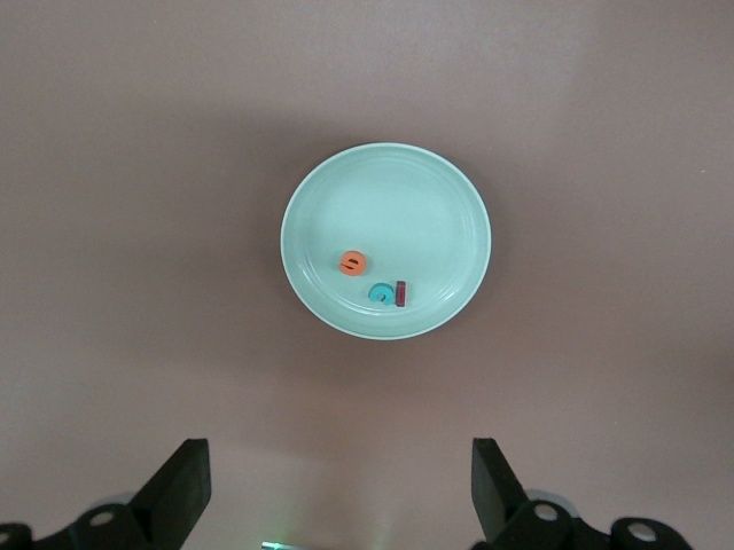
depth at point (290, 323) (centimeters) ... 48.4
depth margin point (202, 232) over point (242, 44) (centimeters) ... 6.9
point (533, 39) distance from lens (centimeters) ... 36.8
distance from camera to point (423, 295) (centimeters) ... 46.1
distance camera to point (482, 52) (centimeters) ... 37.3
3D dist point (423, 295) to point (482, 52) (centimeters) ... 22.9
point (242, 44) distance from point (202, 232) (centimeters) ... 17.7
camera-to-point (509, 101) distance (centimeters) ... 38.9
